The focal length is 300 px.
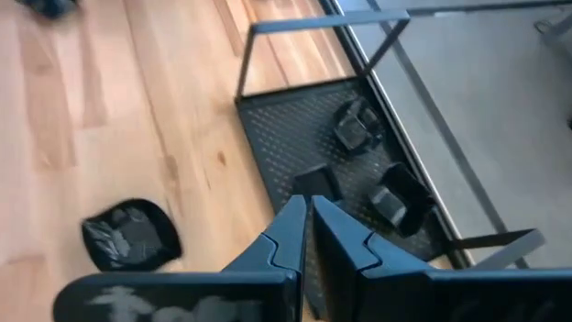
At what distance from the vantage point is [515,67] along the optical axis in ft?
7.040

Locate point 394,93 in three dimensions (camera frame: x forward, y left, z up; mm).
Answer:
(1722, -629, 393)

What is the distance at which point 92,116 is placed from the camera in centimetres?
39.1

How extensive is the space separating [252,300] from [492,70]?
2584mm

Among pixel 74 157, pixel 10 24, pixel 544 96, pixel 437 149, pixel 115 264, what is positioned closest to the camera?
pixel 115 264

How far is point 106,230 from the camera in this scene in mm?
323

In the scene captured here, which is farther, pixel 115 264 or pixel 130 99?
pixel 130 99

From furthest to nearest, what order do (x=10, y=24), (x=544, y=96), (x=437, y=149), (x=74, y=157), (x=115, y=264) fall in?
(x=544, y=96) > (x=437, y=149) > (x=10, y=24) > (x=74, y=157) > (x=115, y=264)

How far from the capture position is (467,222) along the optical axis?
4.927 ft

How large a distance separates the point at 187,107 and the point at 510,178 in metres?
1.946

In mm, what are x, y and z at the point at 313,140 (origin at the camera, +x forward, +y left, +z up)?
(462, -42, 31)

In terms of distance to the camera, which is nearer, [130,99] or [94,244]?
[94,244]

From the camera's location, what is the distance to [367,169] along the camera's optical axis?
18.38 inches

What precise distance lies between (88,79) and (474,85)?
2200 mm

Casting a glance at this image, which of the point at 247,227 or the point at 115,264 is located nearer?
the point at 115,264

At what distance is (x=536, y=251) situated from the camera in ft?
5.133

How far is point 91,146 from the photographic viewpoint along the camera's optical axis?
1.235 feet

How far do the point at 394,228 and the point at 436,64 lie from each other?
1.873 m

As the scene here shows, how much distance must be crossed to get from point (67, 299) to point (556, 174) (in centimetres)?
248.4

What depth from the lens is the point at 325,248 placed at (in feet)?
0.281

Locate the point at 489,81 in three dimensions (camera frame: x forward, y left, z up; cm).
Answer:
(200.9, -138.3, 54.3)

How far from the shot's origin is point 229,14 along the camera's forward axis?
51.7cm

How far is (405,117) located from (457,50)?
83.5 centimetres
